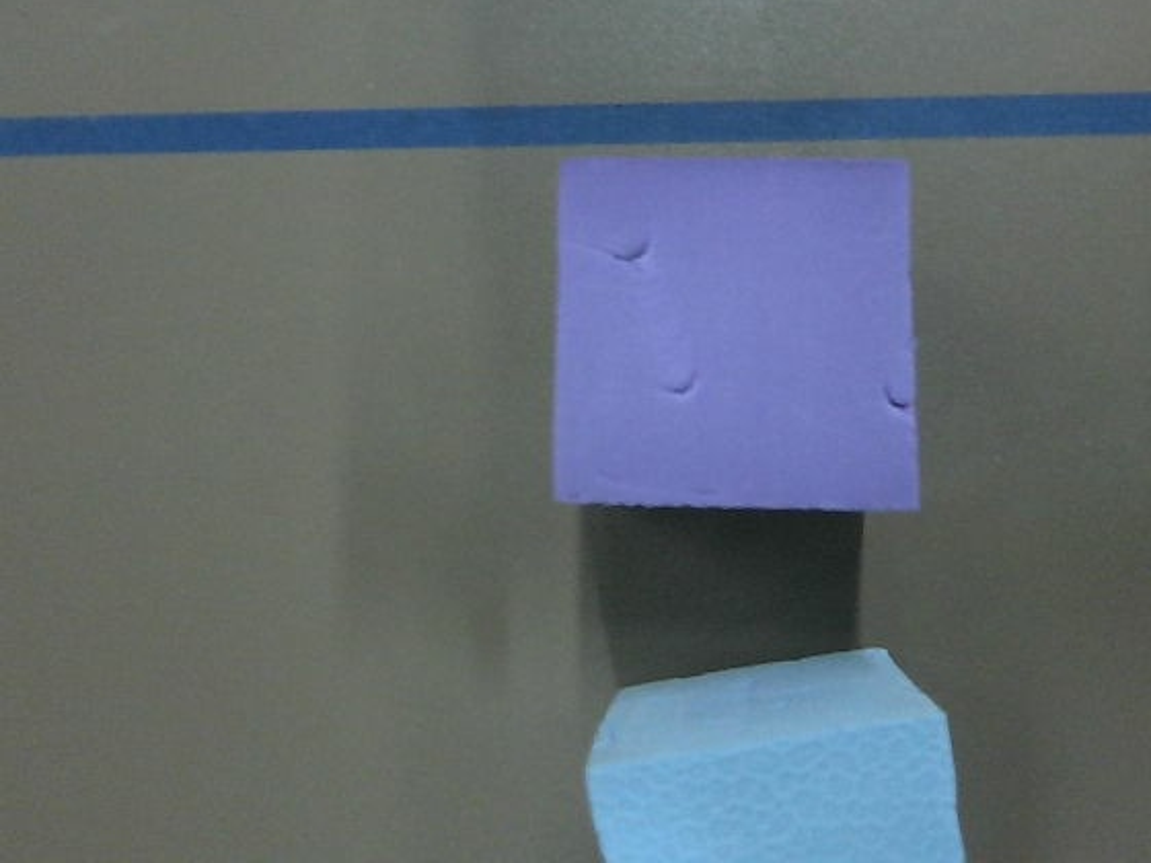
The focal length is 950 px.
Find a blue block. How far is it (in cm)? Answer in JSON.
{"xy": [814, 759], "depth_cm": 16.3}
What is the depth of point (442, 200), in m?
0.253
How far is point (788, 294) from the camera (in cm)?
17.9
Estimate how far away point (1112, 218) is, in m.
0.239
